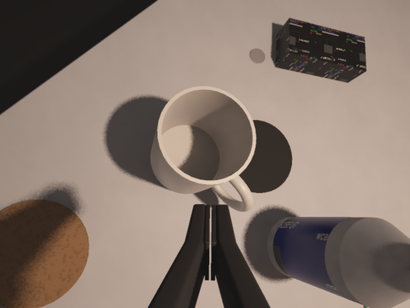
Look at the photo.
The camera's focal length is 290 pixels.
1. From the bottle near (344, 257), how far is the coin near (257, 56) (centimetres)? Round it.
27 centimetres.
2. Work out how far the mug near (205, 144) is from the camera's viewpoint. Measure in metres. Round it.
0.34 metres.
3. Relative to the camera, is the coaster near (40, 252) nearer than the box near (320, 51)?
Yes.
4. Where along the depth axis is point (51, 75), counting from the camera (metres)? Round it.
0.92 metres.
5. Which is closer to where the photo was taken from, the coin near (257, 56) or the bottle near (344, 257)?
The bottle.
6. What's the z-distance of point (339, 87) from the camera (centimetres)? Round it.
40 centimetres.
